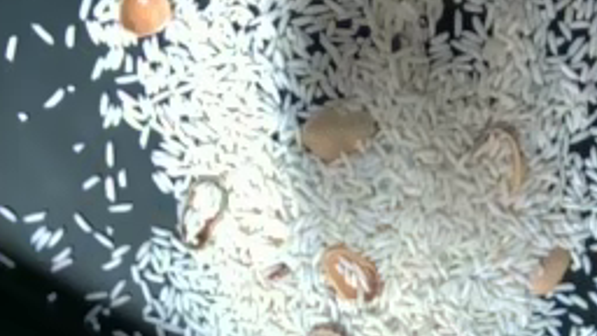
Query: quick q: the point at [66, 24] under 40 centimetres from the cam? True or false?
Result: True
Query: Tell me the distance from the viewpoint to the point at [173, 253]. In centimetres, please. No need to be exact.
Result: 21 centimetres
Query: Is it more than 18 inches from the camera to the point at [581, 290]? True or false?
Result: False
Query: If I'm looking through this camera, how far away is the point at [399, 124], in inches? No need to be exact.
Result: 8 inches
